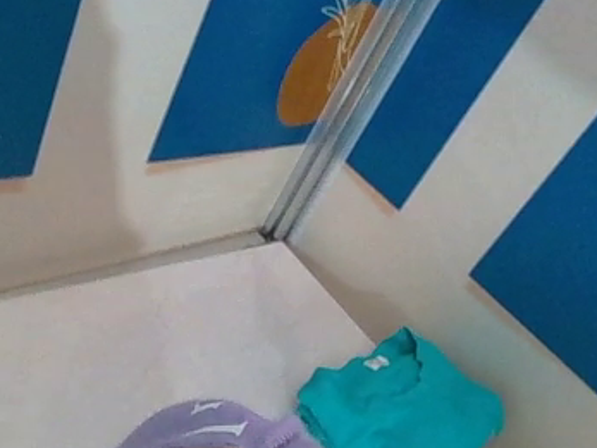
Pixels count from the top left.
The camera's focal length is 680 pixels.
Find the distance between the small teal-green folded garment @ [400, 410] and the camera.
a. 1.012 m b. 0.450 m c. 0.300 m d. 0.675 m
d
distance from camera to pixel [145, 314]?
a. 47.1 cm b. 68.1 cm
b
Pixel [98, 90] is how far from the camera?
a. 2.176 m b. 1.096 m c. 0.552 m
c
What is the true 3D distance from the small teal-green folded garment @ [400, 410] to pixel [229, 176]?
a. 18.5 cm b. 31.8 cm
b
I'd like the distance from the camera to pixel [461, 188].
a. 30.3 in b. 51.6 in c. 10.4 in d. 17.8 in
a
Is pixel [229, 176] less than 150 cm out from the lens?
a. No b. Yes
b
